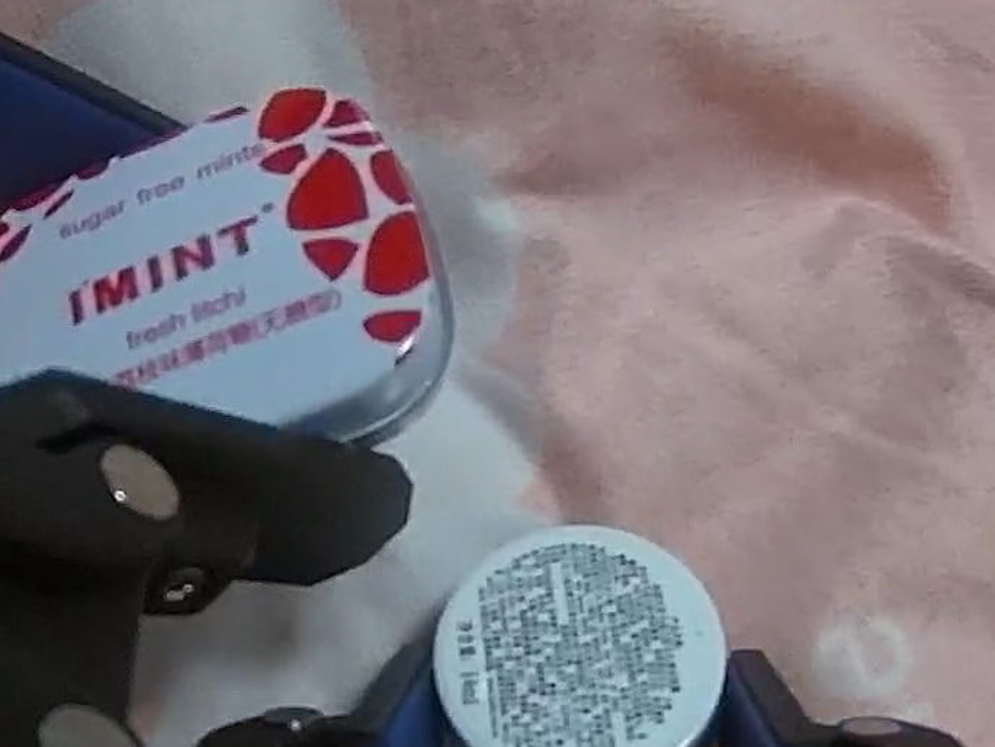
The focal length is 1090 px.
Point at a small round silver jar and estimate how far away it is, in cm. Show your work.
Pixel: (578, 689)
Endpoints: (448, 730), (721, 621)
Size in pixels = √((721 - 448)² + (730 - 621)²) = 294 px
Actual size ≈ 3.4 cm
Depth = focal length · actual size / size in pixels = 1090 · 3.4 / 294 = 12.6 cm
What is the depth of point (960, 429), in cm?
18.1
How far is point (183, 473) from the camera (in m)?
0.091
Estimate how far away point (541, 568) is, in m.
0.132
